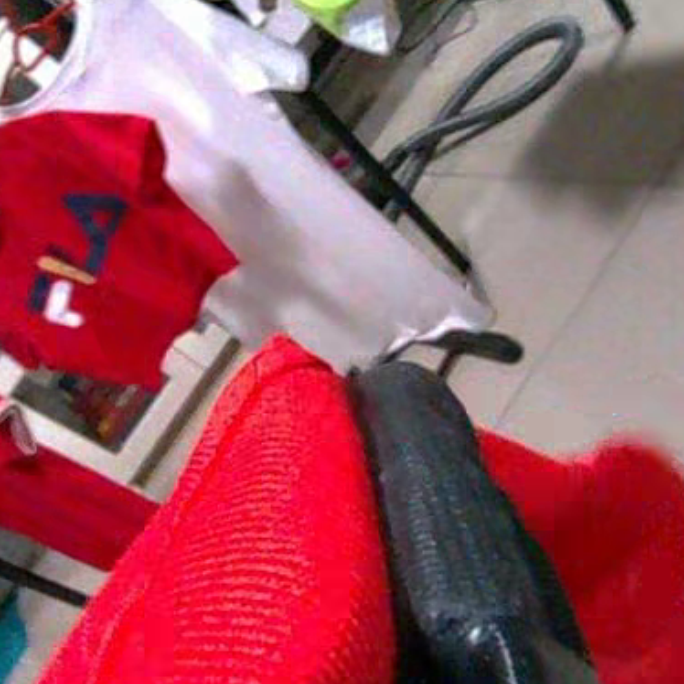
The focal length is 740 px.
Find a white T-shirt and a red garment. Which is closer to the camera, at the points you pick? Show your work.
White T-shirt: pixel (330, 277), depth ≈ 108.4 cm
Red garment: pixel (81, 264), depth ≈ 92.6 cm
Compare the depths: 92.6 < 108.4
Closer to the camera: red garment
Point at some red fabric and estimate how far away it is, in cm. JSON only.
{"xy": [227, 657], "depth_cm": 5.6}
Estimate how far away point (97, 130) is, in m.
0.813
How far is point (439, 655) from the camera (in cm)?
5.6
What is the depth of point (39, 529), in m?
1.006
